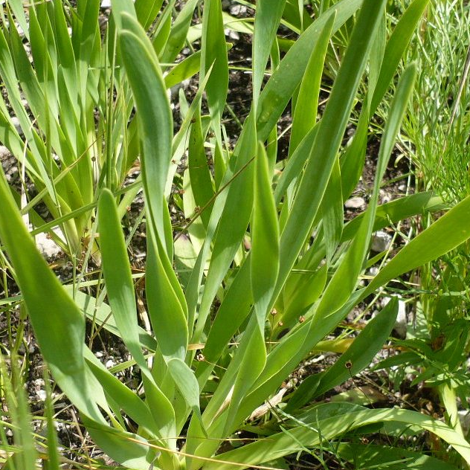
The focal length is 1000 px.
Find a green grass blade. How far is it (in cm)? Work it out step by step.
Location: (118, 275)
Opposite edges: (103, 189), (142, 367)
Size in the image = sqrt((142 - 103)^2 + (367 - 189)^2) = 182 px
Physical size: about 8.9 cm
Depth = focal length * physical size / size in the image = 1000 * 8.9 / 182 = 48.9 cm
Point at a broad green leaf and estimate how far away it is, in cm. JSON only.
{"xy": [41, 290], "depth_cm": 42.1}
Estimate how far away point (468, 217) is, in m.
0.50
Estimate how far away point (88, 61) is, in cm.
69.8
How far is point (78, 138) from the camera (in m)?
0.68
